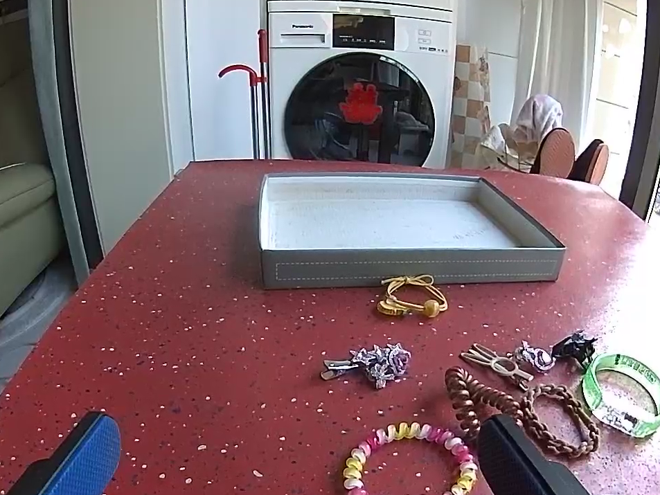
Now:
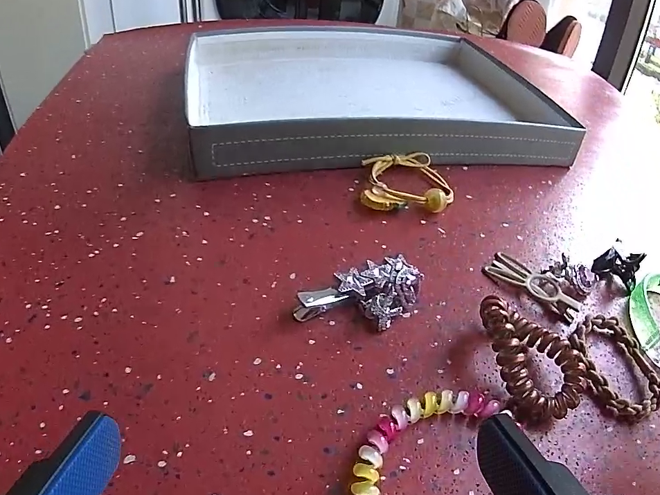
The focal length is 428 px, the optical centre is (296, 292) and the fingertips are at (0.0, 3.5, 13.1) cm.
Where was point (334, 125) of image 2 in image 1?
[366, 254]
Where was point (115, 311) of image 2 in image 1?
[201, 364]
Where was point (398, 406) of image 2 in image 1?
[380, 430]
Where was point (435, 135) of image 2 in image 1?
[441, 261]
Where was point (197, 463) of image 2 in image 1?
[247, 452]
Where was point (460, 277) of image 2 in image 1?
[442, 359]
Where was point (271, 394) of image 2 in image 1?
[300, 419]
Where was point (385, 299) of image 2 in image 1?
[381, 367]
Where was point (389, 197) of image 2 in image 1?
[397, 306]
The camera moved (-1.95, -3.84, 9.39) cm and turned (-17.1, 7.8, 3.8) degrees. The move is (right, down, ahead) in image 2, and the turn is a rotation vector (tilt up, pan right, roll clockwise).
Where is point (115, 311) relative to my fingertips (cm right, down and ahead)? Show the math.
In image 1: (201, 364)
Lens distortion: small
Corrected for the turn = (201, 364) rotated by (17.1, -7.8, -3.8) degrees = (139, 244)
Shift in y = 244 - 311 = -67 px
Pixels from centre = 244 - 292 = -48 px
Depth = (focal length * move down - pixels from centre * move ahead) / shift = (428 * (-3.84) - (-48) * 9.39) / (-67) = (-1643.52 - (-450.72)) / (-67) = -1192.8 / (-67) = 17.8 cm
Right of the camera ≈ -8.0 cm
Down from the camera ≈ 0.9 cm
From the fingertips = (right, down, depth) - fingertips = (-8.0, 0.9, 17.8) - (0.0, 3.5, 13.1) = (-8.0, -2.6, 4.7) cm
Between the fingers? no
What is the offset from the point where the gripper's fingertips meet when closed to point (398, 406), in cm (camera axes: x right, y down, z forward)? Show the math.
In image 1: (380, 430)
Lens distortion: small
Corrected for the turn = (380, 430) rotated by (17.1, -7.8, -3.8) degrees = (322, 293)
Shift in y = 293 - 406 = -113 px
Pixels from centre = 293 - 292 = 1 px
Depth = (focal length * move down - pixels from centre * move ahead) / shift = (428 * (-3.84) - 1 * 9.39) / (-113) = (-1643.52 - 9.39) / (-113) = -1652.91 / (-113) = 14.6 cm
Right of the camera ≈ 3.6 cm
Down from the camera ≈ 4.1 cm
From the fingertips = (right, down, depth) - fingertips = (3.6, 4.1, 14.6) - (0.0, 3.5, 13.1) = (3.6, 0.6, 1.5) cm
Between the fingers? maybe
